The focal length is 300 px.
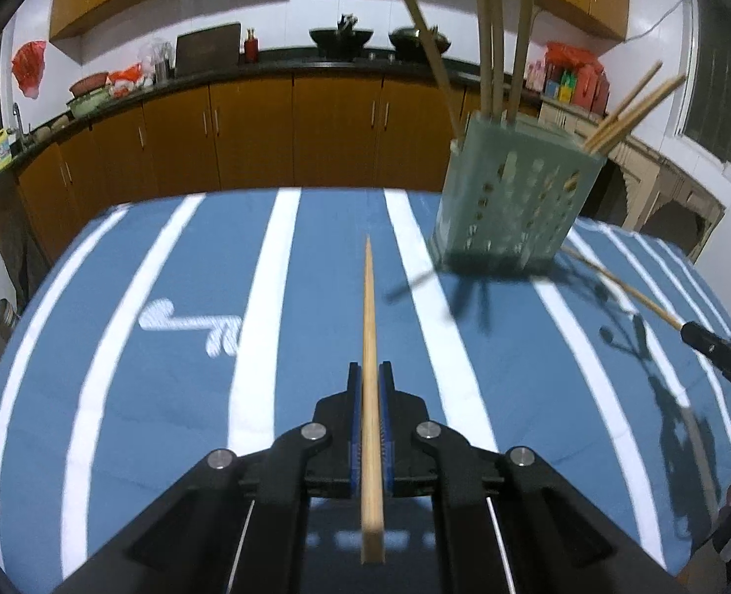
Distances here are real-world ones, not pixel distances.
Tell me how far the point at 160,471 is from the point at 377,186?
4.854 ft

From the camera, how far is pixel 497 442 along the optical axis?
0.161 metres

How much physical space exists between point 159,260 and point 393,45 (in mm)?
1573

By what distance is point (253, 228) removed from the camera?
0.299 meters

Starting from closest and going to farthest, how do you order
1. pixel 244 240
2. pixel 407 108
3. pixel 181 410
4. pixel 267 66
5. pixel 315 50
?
pixel 181 410 → pixel 244 240 → pixel 267 66 → pixel 407 108 → pixel 315 50

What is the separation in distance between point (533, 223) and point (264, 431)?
0.266 m

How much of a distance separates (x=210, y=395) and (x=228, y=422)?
0.024 metres

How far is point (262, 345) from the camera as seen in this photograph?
201mm

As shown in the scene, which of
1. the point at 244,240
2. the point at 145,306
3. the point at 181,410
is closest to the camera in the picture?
the point at 181,410

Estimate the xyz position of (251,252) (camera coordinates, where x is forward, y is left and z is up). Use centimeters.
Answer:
(27.2, 10.9, 4.2)

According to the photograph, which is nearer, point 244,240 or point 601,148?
point 601,148

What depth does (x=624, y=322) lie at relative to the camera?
0.804ft

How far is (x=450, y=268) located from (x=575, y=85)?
6.662 ft

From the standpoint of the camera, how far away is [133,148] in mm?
1063

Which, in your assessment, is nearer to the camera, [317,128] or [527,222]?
[527,222]

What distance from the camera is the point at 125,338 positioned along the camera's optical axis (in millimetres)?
187

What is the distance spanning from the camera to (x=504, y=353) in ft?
0.692

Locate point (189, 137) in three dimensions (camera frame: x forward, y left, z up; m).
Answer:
(1.110, 0.831, 0.752)

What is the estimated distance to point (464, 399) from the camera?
183 millimetres

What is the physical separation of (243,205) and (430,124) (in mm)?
1208

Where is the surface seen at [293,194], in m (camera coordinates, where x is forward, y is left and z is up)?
(0.353, 0.089, 0.126)

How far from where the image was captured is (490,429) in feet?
0.552

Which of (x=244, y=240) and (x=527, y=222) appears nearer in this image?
(x=527, y=222)
